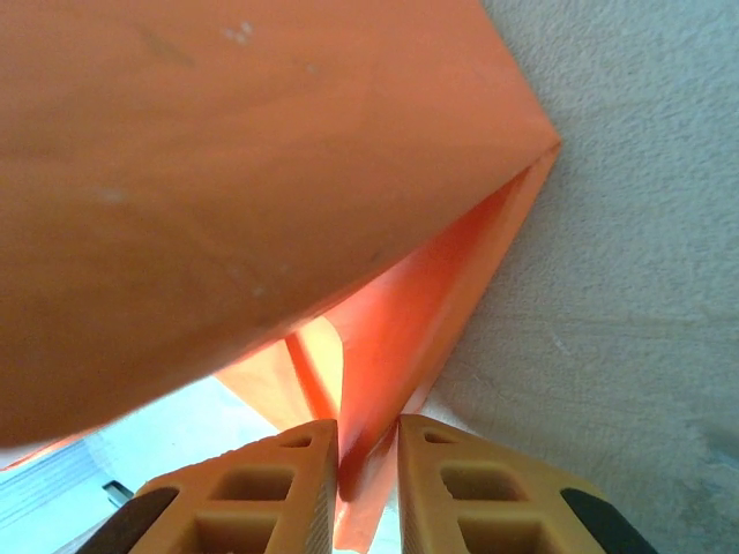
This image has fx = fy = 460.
The z-distance from the camera to the point at (276, 358) is 13.5 centimetres.
The point at (698, 170) appears at a camera distance of 5.4 centimetres.
From where the picture was taken, the point at (618, 377) is about 6.9 centimetres away.
Of the two, the point at (584, 506) and the point at (185, 462), the farther is the point at (185, 462).
In camera coordinates, the point at (489, 174) has a depth of 5.9 centimetres.
Along the camera's viewing axis, the point at (628, 350) is 6.7 centimetres out.
The straight-line distance between the point at (489, 174) and the point at (276, 358) is 9.5 centimetres.
